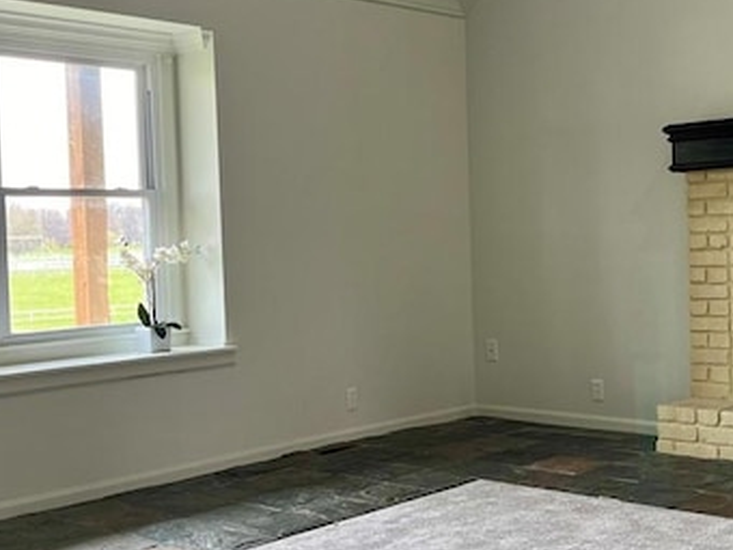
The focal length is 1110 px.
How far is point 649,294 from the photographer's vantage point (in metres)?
5.70

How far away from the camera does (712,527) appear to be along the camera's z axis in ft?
13.0

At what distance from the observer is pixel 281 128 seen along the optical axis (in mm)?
5551

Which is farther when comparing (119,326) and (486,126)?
(486,126)

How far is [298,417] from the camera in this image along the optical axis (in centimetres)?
563

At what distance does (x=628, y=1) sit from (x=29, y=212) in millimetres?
3171

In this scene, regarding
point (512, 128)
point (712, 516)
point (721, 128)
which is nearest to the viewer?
point (712, 516)

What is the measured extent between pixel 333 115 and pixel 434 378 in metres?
1.62

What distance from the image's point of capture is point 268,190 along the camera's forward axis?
549 cm

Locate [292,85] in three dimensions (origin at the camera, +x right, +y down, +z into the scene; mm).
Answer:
(-376, -959, 5606)

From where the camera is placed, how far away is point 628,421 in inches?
229

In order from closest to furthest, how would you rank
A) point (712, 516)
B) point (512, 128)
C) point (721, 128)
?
point (712, 516), point (721, 128), point (512, 128)

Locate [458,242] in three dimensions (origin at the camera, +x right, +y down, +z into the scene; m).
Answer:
(0.54, -0.19, 6.48)

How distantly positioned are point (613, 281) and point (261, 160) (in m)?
1.95

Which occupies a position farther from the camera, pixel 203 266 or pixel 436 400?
pixel 436 400

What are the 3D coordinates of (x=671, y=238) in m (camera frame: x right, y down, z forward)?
(1.55, -0.19, 5.61)

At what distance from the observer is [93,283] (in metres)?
5.20

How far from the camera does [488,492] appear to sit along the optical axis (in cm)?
461

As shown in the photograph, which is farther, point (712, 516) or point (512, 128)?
point (512, 128)

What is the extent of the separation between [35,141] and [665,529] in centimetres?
311

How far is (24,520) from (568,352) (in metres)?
3.00

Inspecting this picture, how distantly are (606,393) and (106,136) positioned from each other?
2.89m

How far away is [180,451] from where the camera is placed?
16.7ft
